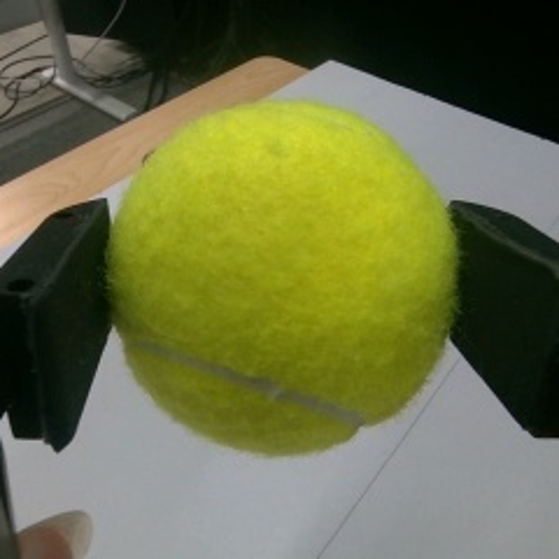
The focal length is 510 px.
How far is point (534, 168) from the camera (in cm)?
45.8
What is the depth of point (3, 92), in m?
1.99
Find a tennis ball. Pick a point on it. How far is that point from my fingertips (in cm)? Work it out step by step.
Where the fingertips would meet: pixel (266, 257), depth ~ 10.8 cm
Tennis ball: pixel (282, 245), depth ~ 8.5 cm
Ahead = object depth - fingertip depth = 8.5 - 10.8 = -2.3 cm
Right of the fingertips ~ 0.2 cm
Down from the fingertips ~ -0.1 cm
Total distance = sqrt(ahead**2 + right**2 + down**2) = sqrt((-2.3)**2 + 0.2**2 + (-0.1)**2) = 2.3 cm
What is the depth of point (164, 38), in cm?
184.9
